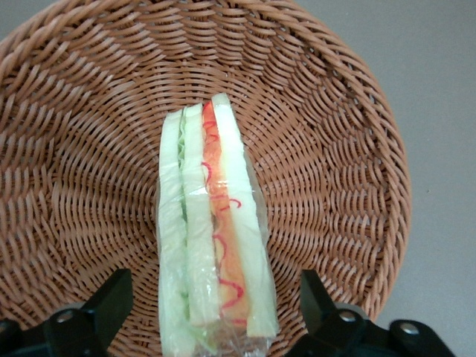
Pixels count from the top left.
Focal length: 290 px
Pushing the sandwich at pixel (x=213, y=231) to the basket at pixel (x=89, y=149) moves it, in depth from the camera, farther
Compared with the sandwich at pixel (x=213, y=231), the basket at pixel (x=89, y=149) sits to the left in the photo.
For the basket at pixel (x=89, y=149) versus the sandwich at pixel (x=213, y=231) in the camera frame, the vertical direction is up.
